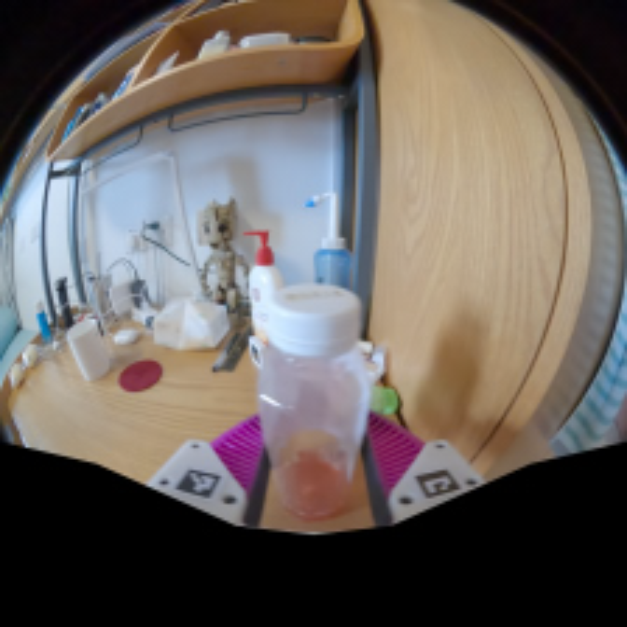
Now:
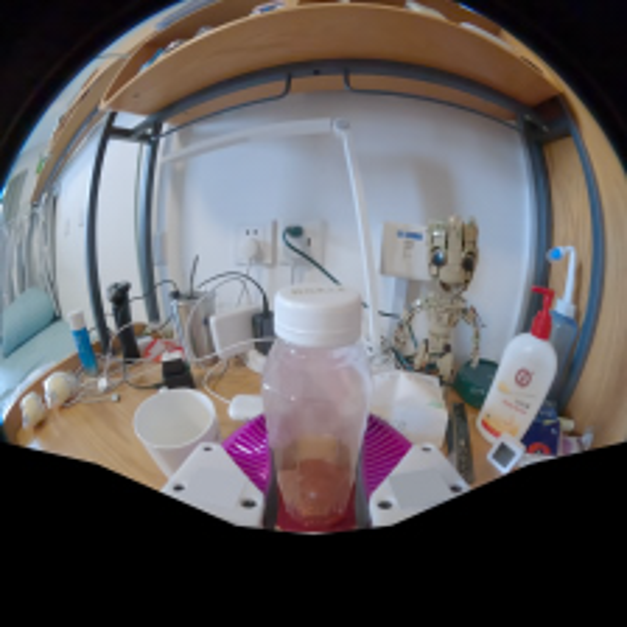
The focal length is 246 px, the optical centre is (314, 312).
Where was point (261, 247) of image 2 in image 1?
[138, 239]
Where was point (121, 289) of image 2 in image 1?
[62, 282]
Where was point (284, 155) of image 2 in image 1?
[148, 175]
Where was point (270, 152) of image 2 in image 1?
[141, 174]
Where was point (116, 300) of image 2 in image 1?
[59, 289]
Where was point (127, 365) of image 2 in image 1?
[68, 333]
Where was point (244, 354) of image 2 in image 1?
[130, 310]
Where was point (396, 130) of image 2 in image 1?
[217, 140]
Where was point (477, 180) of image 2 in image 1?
[278, 161]
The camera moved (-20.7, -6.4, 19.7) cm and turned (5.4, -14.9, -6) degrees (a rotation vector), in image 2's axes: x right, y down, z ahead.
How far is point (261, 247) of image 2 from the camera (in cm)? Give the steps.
Same point in image 1: (138, 239)
Lens distortion: too large to triangulate
Estimated depth ≈ 42.9 cm
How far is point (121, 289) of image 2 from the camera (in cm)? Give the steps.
Same point in image 1: (62, 282)
Lens distortion: too large to triangulate
Estimated depth ≈ 32.8 cm
